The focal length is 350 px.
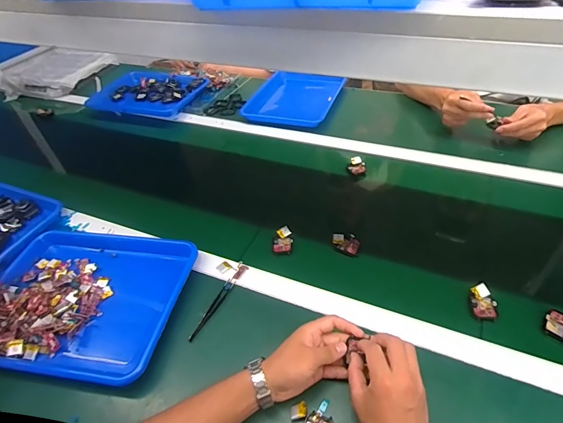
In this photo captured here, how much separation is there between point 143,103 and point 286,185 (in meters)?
0.949

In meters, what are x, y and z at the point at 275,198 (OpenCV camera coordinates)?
(-0.028, -0.072, 1.927)

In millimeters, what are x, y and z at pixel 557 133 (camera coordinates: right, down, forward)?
(660, -186, 795)

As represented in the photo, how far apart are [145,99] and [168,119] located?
150 millimetres

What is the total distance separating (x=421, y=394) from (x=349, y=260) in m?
0.273

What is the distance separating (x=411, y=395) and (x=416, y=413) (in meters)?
0.020

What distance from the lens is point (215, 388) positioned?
42.5cm

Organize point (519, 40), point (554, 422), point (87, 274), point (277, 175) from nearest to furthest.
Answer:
1. point (519, 40)
2. point (554, 422)
3. point (87, 274)
4. point (277, 175)

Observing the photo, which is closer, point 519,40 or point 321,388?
point 519,40

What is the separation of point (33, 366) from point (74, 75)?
3.399 ft

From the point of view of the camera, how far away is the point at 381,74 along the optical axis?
30.0cm

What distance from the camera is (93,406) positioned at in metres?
0.489

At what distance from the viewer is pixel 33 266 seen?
2.141 feet

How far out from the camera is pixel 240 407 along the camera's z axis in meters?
0.415

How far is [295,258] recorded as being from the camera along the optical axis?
0.633 metres

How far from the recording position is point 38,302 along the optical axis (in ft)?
1.867

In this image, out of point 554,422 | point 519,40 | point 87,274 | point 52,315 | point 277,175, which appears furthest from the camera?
point 277,175

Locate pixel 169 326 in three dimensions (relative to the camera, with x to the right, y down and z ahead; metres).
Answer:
(-0.169, 0.175, 0.542)

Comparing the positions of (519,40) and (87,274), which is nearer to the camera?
(519,40)

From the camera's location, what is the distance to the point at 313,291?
575mm

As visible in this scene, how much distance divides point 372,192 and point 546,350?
119.4 cm

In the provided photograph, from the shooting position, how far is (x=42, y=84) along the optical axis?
116.9cm

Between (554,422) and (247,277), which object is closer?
(554,422)
